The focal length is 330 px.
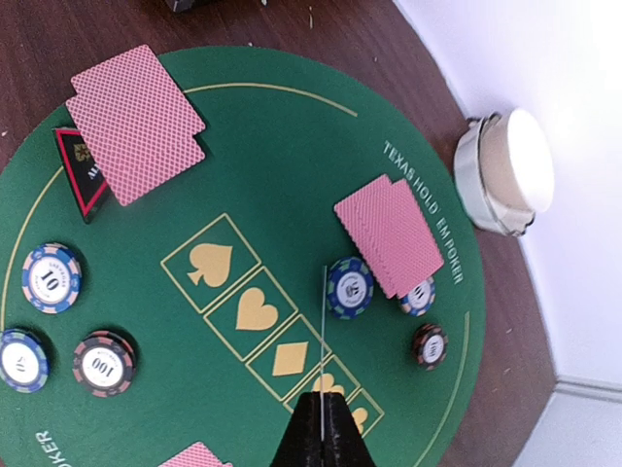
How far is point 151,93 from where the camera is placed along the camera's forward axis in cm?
19.1

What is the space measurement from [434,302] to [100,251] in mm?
288

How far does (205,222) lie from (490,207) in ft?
0.879

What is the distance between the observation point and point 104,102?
174 mm

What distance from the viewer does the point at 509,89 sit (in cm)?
32.5

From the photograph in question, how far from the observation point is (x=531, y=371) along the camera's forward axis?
41.5 centimetres

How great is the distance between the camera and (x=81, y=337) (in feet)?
0.538

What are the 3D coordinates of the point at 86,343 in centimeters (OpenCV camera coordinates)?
(-13.8, 6.8, 15.7)

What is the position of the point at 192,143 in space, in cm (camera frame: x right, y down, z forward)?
(-7.9, -5.7, 19.9)

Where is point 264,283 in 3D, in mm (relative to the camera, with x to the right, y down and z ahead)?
(-35, 36, 227)

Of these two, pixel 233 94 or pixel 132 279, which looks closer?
pixel 132 279

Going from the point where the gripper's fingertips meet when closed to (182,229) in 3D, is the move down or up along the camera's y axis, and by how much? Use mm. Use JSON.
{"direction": "up", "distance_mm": 56}

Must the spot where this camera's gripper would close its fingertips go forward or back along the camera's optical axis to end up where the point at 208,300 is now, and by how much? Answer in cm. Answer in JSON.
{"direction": "forward", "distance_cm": 11.5}

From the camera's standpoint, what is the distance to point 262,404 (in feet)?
0.712

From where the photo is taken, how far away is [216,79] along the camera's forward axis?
21.9 centimetres

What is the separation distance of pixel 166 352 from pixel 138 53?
20.9cm

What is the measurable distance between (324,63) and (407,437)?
14.43 inches

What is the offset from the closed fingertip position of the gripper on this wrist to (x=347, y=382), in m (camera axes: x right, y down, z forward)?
(0.024, 0.070, 0.160)

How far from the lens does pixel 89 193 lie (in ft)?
0.545

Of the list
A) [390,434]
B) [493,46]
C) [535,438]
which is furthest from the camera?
[535,438]

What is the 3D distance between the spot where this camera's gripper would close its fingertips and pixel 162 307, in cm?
14.1

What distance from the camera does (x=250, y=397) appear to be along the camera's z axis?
21.3 cm

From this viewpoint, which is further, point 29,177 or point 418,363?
point 418,363

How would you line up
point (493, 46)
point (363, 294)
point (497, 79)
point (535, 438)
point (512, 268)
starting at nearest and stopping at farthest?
point (363, 294)
point (493, 46)
point (497, 79)
point (512, 268)
point (535, 438)

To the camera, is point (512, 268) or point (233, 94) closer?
point (233, 94)

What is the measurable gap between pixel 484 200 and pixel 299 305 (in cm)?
21.0

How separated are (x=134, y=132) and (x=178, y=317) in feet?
0.399
